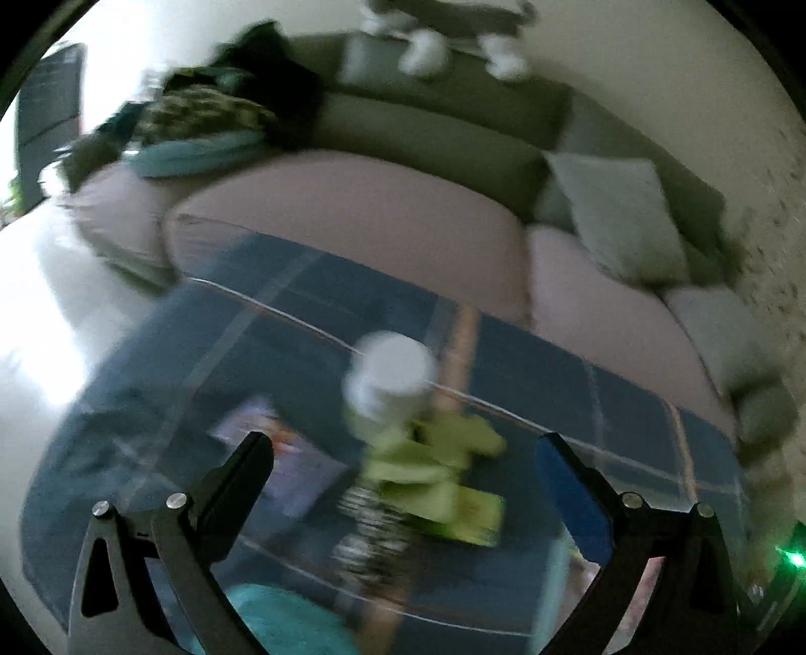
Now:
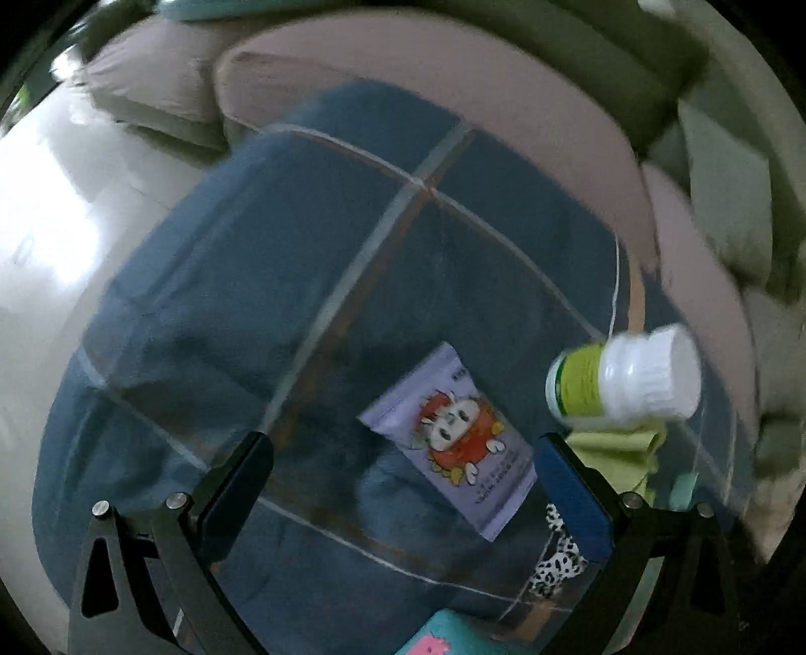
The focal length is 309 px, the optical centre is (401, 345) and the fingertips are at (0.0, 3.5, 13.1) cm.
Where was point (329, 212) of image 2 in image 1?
[204, 327]
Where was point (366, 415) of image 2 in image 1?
[210, 428]
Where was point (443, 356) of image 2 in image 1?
[256, 396]
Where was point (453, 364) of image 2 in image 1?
[262, 400]
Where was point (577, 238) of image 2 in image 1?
[391, 310]
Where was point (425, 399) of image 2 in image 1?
[243, 418]
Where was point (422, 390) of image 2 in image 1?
[242, 414]
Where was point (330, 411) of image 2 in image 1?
[190, 426]
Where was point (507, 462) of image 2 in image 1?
[302, 460]
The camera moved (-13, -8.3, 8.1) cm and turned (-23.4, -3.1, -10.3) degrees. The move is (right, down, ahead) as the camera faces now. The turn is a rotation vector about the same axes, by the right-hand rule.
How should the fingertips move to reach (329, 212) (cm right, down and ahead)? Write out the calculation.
Match in image 1: (204, 327)
Lens distortion: too large to triangulate
Estimated depth ≈ 15.8 cm
Right of the camera ≈ -4.1 cm
Down from the camera ≈ -7.4 cm
Offset = (right, down, depth) - fingertips = (-4.1, -7.4, 15.8) - (0.0, 3.5, 13.1) = (-4.1, -10.9, 2.7) cm
Between the fingers? no
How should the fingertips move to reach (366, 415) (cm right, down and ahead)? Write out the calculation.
Match in image 1: (210, 428)
Lens distortion: too large to triangulate
Estimated depth ≈ 14.3 cm
Right of the camera = (x - centre x) * depth / focal length = (366 - 401) * 14.3 / 309 = -1.6 cm
Down from the camera = (y - centre y) * depth / focal length = (415 - 345) * 14.3 / 309 = 3.2 cm
Offset = (right, down, depth) - fingertips = (-1.6, 3.2, 14.3) - (0.0, 3.5, 13.1) = (-1.6, -0.3, 1.2) cm
Between the fingers? maybe
